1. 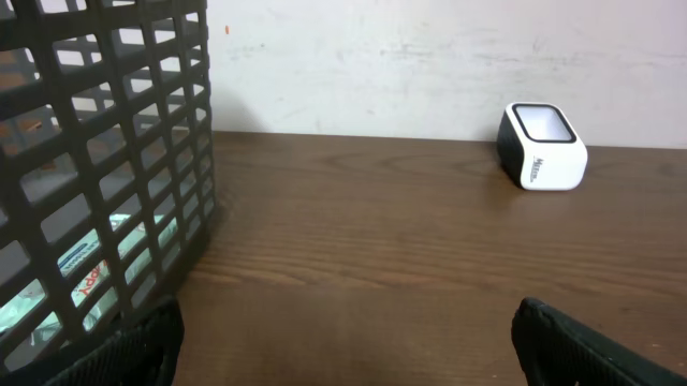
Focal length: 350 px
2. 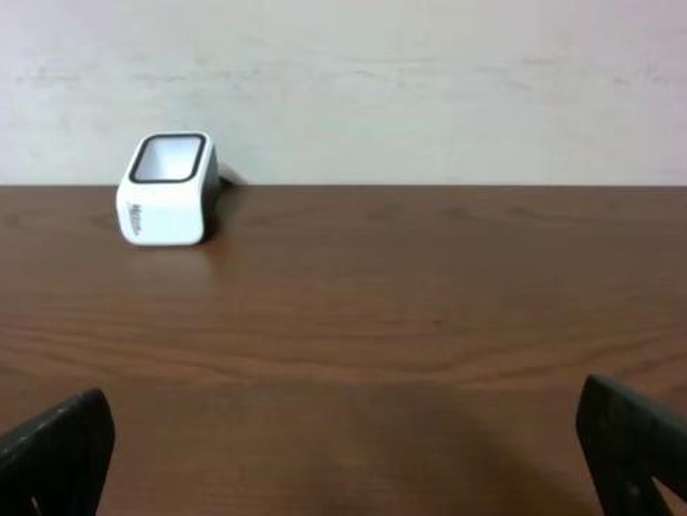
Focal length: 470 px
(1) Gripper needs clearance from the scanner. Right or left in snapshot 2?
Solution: right
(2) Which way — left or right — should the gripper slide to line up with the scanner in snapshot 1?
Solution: right
